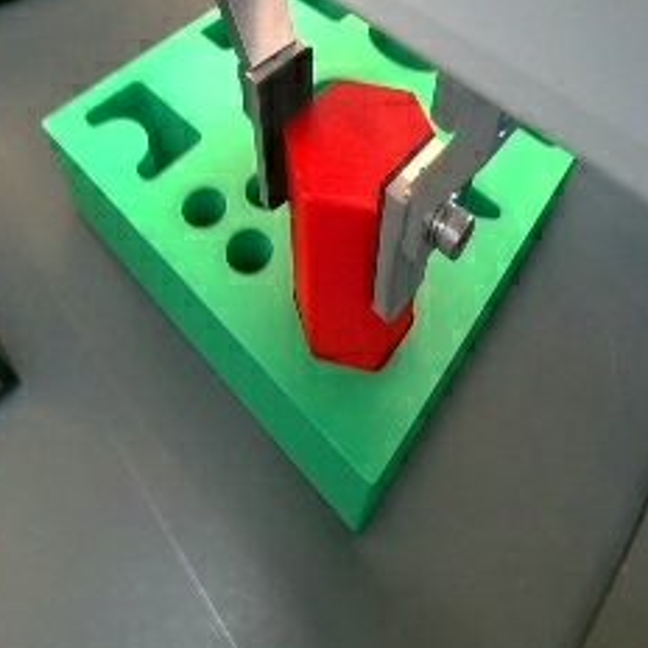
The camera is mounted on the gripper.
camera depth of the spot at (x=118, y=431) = 213 millimeters
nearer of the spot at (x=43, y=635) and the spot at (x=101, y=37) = the spot at (x=43, y=635)
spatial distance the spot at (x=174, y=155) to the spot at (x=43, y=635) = 204 millimeters
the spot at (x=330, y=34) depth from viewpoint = 286 millimeters
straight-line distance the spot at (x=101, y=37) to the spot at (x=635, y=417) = 436 millimeters
